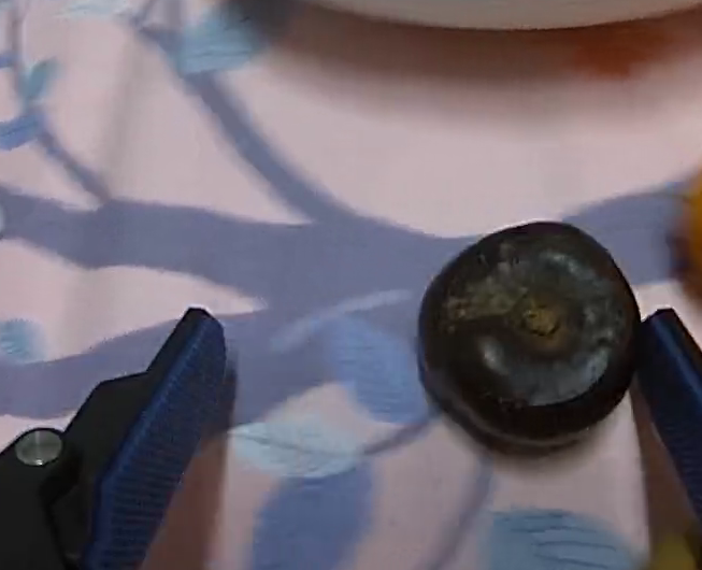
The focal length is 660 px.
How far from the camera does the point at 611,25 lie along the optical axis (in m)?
0.17

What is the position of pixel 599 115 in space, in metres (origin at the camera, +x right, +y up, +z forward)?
(0.062, 0.041, 0.154)

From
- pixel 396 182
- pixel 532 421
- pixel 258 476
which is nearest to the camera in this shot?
pixel 532 421

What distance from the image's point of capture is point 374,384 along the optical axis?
13.4 centimetres

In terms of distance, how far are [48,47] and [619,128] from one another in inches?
7.77

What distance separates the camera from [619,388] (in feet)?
0.35

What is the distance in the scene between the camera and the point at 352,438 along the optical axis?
12.9cm

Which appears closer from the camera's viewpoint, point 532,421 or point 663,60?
point 532,421

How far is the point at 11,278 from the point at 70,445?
0.10 metres

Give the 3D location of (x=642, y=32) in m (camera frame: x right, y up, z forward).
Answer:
(0.082, 0.069, 0.163)

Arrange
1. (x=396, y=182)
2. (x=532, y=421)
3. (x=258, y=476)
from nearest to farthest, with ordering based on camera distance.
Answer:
(x=532, y=421) < (x=258, y=476) < (x=396, y=182)

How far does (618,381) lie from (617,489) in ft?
0.08

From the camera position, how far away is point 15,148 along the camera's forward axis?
19.3cm

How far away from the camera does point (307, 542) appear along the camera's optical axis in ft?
0.40

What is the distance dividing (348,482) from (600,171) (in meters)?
0.09

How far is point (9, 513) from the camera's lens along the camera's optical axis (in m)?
0.07

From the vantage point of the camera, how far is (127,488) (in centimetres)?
8.3

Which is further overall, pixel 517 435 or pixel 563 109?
pixel 563 109

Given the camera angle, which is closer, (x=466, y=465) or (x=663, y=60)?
(x=466, y=465)

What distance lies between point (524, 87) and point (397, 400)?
8.8cm

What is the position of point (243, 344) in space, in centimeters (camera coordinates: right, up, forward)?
(-2.3, -1.3, 14.3)

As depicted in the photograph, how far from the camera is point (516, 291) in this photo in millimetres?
113

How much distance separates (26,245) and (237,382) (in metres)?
0.08
